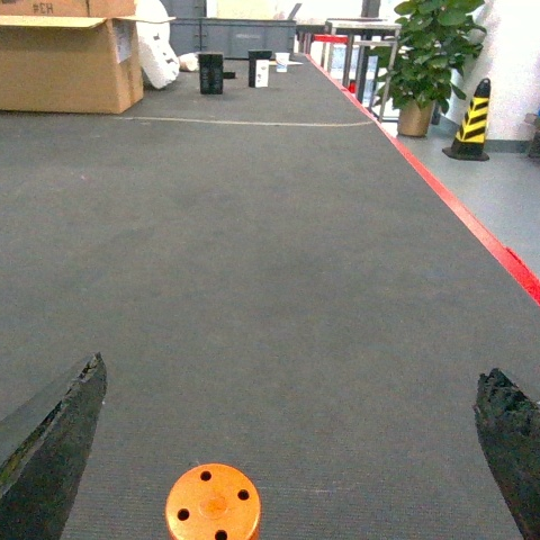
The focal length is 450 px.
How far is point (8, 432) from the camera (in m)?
0.072
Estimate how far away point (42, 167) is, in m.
0.915
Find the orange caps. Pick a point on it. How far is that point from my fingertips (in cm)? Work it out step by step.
Where the fingertips would meet: at (269, 380), depth ≈ 10.1 cm
Orange caps: at (213, 503), depth ≈ 22.0 cm
Ahead = object depth - fingertip depth = 22.0 - 10.1 = 11.9 cm
Right of the fingertips ≈ -1.7 cm
Down from the fingertips ≈ 8.8 cm
Distance = √(ahead² + right² + down²) = √(11.9² + (-1.7)² + 8.8²) = 14.9 cm
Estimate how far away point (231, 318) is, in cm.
47.7
